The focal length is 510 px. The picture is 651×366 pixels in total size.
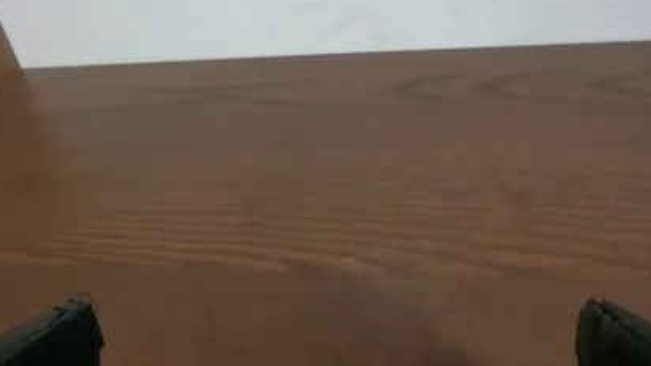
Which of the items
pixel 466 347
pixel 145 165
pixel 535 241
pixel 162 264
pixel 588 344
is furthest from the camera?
pixel 145 165

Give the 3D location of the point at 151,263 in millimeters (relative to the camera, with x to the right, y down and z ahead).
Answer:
(-121, 56, 362)

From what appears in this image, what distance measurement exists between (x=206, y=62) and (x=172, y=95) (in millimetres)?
89

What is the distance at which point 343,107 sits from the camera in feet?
1.67

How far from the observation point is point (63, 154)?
500 mm

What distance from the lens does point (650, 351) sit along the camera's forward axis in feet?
0.24

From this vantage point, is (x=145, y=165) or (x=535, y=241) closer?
(x=535, y=241)

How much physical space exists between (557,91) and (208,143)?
338 millimetres

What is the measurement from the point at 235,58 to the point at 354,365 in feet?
1.51

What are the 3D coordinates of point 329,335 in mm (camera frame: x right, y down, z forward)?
(2, 86, 296)

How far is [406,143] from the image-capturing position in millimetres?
443

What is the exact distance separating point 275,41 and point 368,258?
1.192ft

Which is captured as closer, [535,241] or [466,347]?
[466,347]

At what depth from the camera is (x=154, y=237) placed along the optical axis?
1.257 ft

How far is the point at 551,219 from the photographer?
0.35 m

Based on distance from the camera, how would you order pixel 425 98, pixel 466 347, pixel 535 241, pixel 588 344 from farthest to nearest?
pixel 425 98
pixel 535 241
pixel 466 347
pixel 588 344

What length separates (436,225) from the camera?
357mm

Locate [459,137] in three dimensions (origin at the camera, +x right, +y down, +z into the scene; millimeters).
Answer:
(117, -40, 442)

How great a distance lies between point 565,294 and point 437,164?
14.9cm

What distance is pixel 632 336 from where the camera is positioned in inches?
3.11

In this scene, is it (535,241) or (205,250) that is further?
(205,250)

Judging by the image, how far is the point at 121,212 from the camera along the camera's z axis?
41.3 cm

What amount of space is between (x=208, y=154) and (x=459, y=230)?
9.36 inches
